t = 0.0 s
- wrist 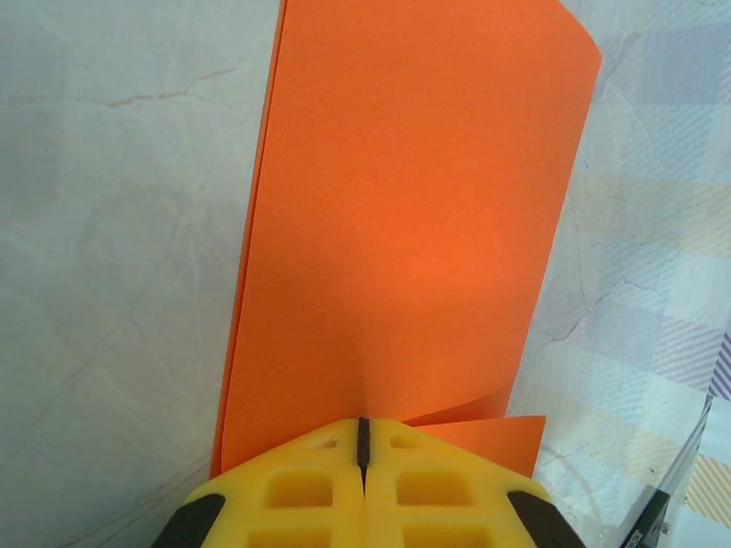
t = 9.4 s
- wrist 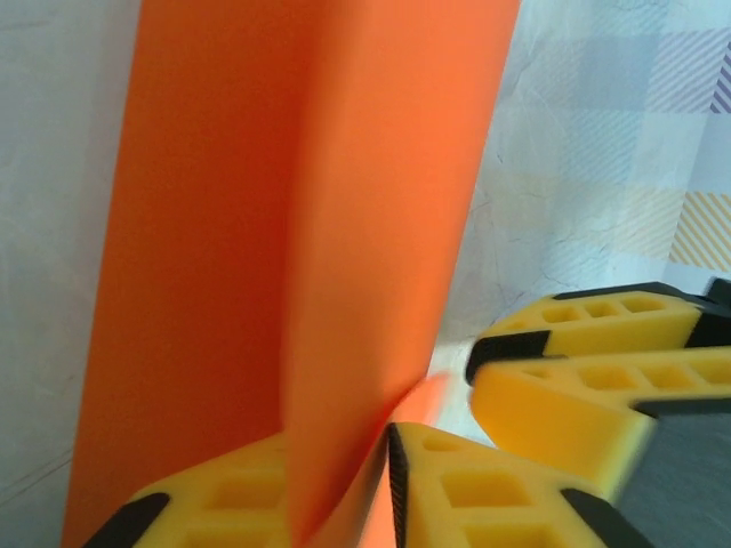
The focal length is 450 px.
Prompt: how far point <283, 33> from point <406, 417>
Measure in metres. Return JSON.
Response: {"value_m": 0.099}

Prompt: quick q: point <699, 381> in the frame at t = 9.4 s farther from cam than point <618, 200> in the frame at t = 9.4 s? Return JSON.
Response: {"value": false}

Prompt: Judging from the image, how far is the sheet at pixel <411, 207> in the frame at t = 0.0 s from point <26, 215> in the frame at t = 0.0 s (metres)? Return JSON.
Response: {"value_m": 0.062}

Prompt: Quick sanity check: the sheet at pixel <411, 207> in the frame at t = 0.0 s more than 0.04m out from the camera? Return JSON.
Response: {"value": true}

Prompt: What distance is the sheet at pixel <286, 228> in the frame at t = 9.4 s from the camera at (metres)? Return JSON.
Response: {"value_m": 0.080}

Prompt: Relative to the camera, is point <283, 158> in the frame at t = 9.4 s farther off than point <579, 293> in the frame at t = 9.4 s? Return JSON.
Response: {"value": false}

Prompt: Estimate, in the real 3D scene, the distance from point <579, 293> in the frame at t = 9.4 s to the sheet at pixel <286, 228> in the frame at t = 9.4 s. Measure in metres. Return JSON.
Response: {"value_m": 0.111}

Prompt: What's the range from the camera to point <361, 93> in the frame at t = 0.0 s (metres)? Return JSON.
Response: {"value_m": 0.074}

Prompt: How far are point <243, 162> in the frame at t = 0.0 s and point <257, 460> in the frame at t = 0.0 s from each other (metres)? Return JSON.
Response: {"value_m": 0.047}

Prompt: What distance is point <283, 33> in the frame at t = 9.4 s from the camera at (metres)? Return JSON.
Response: {"value_m": 0.070}

